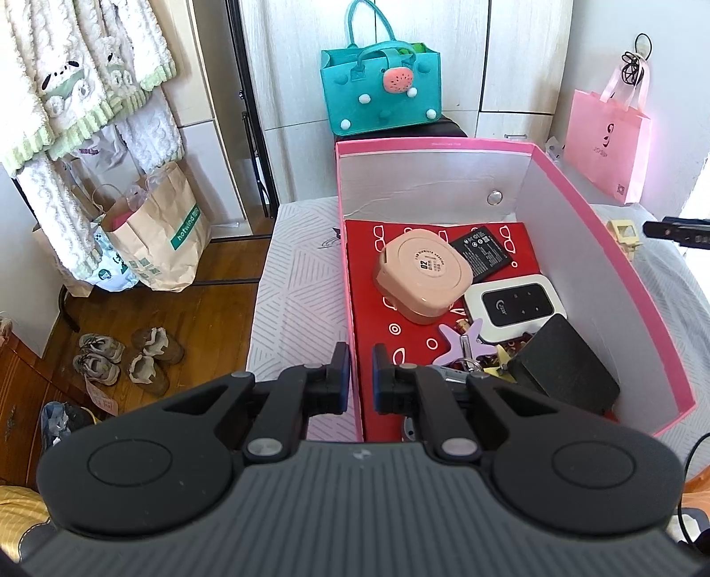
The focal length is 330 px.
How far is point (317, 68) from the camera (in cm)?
80.2
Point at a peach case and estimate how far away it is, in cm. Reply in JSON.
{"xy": [422, 275], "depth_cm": 25.6}
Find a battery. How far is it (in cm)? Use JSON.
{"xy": [486, 253], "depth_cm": 30.9}
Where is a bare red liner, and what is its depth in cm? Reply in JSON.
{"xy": [368, 284], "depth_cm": 27.5}
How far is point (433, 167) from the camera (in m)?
0.310
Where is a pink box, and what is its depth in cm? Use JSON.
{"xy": [621, 275], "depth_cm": 18.9}
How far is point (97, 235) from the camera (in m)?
0.774
